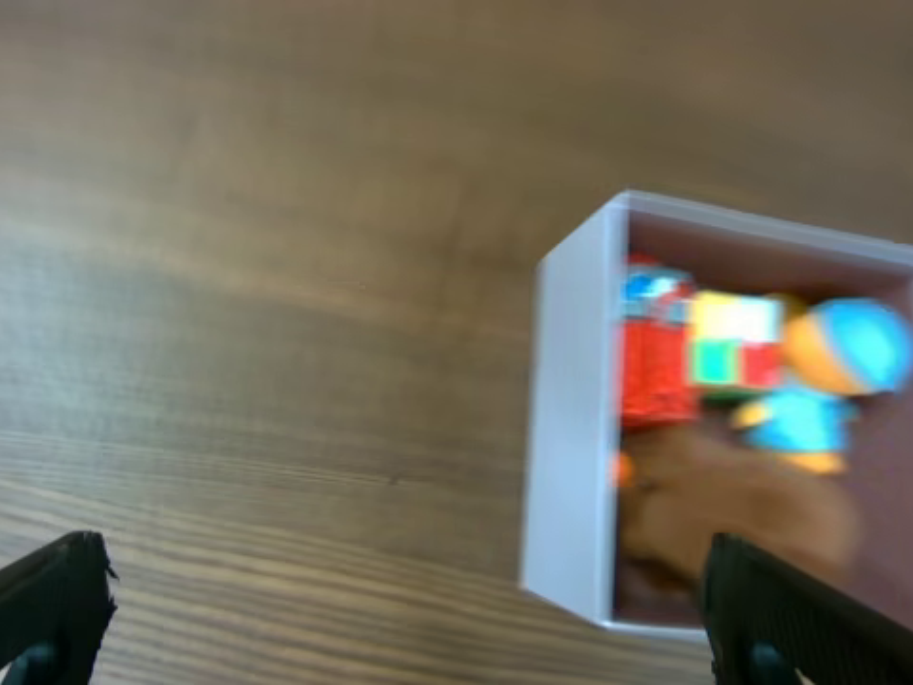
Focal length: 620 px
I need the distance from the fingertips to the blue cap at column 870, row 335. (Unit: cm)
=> approx. 31.9 centimeters
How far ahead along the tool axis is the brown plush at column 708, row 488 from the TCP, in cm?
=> approx. 16.1 centimeters
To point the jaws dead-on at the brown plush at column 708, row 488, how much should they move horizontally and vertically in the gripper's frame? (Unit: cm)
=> right by 14.3 centimeters and down by 11.7 centimeters
